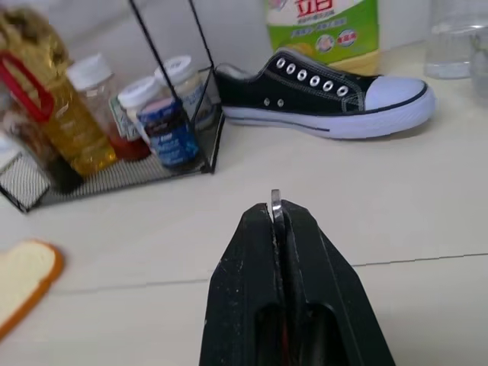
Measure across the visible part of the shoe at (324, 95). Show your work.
Physical span ≈ 27.4 cm
Opposite edges: (216, 79), (433, 112)
Span in the image = √((433 − 216)² + (112 − 79)²) = 219 px
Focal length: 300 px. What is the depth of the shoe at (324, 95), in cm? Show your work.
Distance from the camera = focal length × physical span / span in the image = 300 × 27.4 / 219 = 37.5 cm
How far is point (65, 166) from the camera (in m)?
0.419
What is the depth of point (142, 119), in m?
0.356
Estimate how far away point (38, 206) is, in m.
0.440
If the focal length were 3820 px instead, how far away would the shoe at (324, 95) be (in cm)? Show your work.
Distance from the camera = focal length × physical span / span in the image = 3820 × 27.4 / 219 = 477.9 cm
